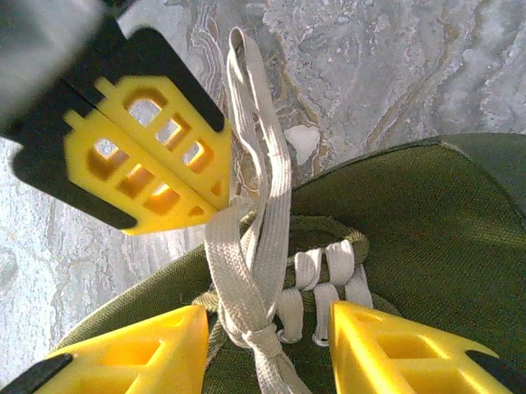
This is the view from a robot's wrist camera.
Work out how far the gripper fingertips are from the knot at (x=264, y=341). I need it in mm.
About 7 millimeters from the knot at (x=264, y=341).
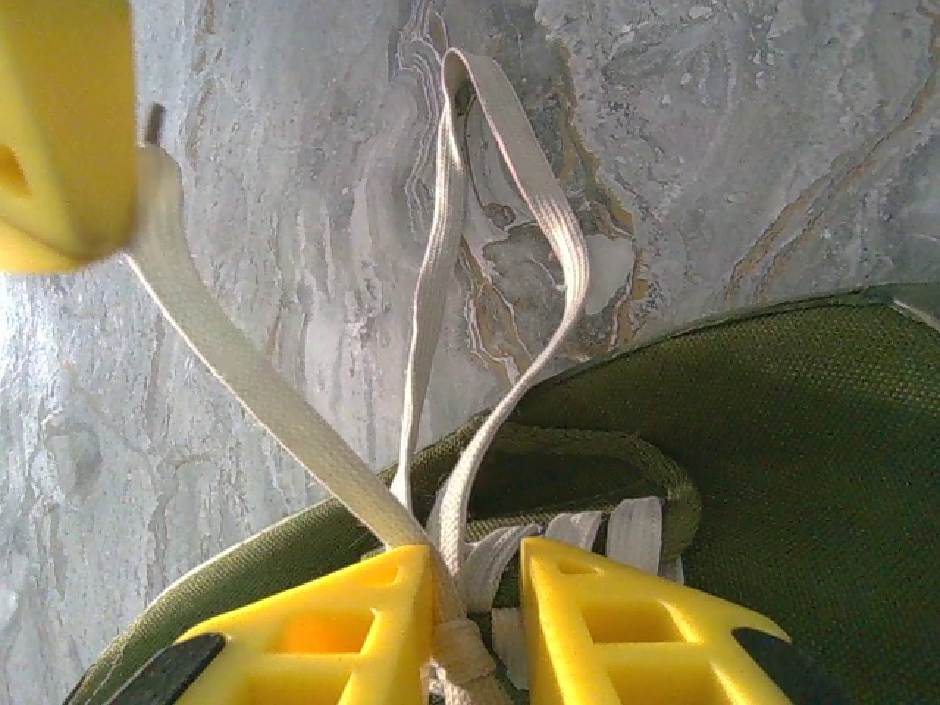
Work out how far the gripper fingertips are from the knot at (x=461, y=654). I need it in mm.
About 13 millimeters from the knot at (x=461, y=654).
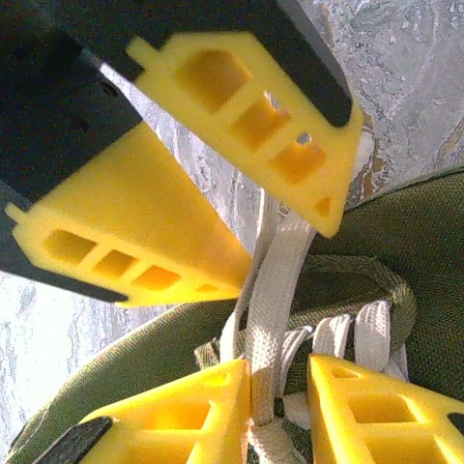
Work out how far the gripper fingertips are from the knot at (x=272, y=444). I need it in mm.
About 15 millimeters from the knot at (x=272, y=444).
